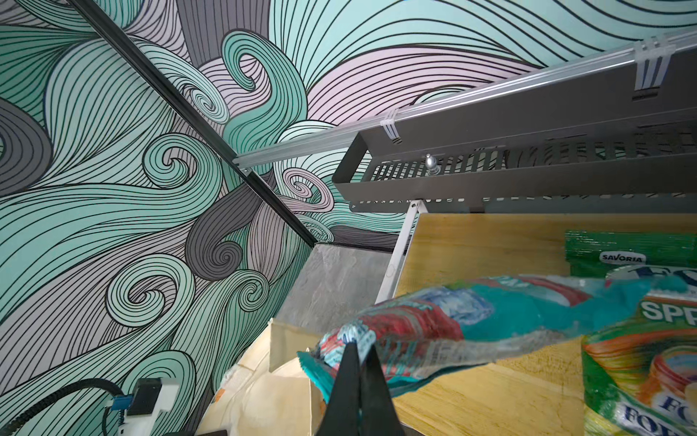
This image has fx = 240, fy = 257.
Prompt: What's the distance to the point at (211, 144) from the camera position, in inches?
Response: About 27.3 inches

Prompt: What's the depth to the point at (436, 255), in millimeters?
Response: About 266 millimeters

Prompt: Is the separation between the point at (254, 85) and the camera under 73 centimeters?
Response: Yes

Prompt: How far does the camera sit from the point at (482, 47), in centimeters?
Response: About 30.0 centimeters

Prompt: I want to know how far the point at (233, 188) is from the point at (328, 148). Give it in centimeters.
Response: About 42.1 centimeters

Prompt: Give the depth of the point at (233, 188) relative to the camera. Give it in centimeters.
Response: About 75.6 centimeters

